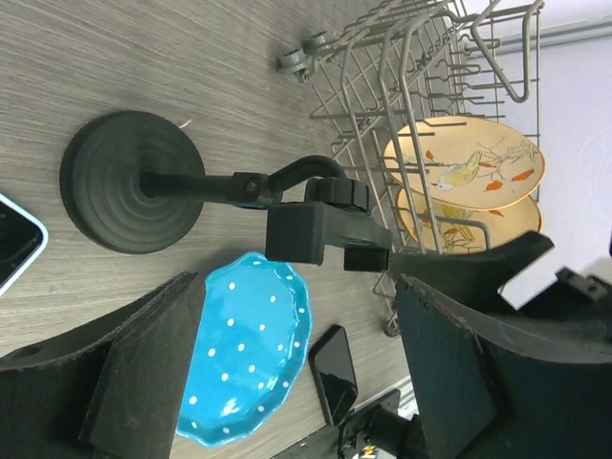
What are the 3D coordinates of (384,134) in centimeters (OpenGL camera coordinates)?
(11.9, 14.9, -57.4)

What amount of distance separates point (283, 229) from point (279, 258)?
1.1 cm

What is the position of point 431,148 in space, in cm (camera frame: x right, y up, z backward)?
(17.7, 11.8, -53.2)

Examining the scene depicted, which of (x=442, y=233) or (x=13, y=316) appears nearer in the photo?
(x=13, y=316)

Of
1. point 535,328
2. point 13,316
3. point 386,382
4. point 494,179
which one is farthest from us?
point 386,382

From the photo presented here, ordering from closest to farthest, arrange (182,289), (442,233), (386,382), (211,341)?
1. (182,289)
2. (211,341)
3. (442,233)
4. (386,382)

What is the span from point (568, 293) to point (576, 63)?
730 mm

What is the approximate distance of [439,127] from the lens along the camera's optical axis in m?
0.544

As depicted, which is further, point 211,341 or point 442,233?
point 442,233

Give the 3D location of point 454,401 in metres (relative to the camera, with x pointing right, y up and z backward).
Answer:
(0.034, -0.039, -0.086)

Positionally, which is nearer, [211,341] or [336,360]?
[211,341]

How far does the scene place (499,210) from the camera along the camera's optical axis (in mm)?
548

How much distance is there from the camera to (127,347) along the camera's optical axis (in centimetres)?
7.9

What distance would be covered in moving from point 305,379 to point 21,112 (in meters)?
0.423

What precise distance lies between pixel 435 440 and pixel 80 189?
26.0 cm

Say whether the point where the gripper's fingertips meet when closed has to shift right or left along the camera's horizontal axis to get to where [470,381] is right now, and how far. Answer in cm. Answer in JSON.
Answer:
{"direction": "right", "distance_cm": 3.8}

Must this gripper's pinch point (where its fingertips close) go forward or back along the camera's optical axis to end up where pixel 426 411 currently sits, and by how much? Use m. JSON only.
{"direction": "back", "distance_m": 0.044}

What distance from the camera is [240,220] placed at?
0.387 metres

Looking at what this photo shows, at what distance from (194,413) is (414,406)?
0.611m

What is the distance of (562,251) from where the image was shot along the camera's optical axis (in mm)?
747

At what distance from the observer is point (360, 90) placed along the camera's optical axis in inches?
20.43

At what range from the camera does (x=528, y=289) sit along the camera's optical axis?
784 mm

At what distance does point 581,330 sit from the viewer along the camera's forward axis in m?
0.198

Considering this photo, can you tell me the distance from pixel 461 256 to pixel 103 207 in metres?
0.257

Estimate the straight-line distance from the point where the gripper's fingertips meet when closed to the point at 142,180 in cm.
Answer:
18.8

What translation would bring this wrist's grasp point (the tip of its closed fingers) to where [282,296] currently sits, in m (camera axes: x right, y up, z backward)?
(-0.025, -0.057, -0.284)

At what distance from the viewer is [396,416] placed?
2.089 feet
